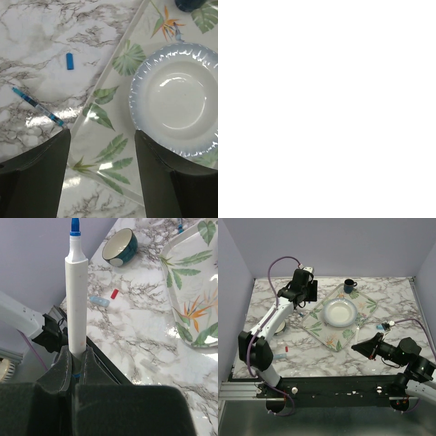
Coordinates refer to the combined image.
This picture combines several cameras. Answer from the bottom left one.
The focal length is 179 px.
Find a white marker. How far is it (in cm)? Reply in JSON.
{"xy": [76, 295], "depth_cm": 10.0}
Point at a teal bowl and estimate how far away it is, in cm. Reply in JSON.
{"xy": [119, 245], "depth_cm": 57.7}
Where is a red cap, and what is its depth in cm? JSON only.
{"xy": [114, 293], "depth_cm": 55.1}
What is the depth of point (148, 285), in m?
0.474
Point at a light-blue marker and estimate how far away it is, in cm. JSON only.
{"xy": [100, 301], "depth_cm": 57.8}
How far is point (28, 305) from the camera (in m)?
0.768
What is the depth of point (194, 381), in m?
0.312
